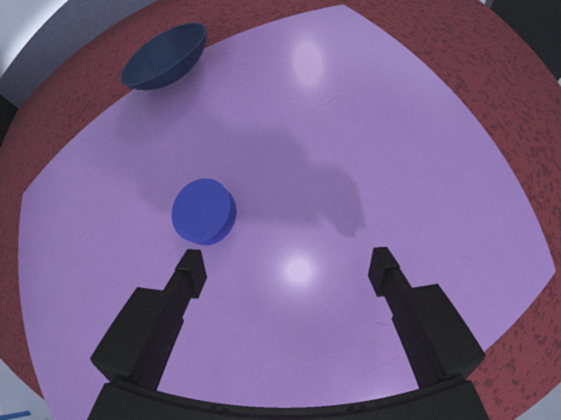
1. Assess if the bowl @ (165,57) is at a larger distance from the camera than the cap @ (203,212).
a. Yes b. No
a
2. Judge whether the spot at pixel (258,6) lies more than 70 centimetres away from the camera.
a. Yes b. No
b
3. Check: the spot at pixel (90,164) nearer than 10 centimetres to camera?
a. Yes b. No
b
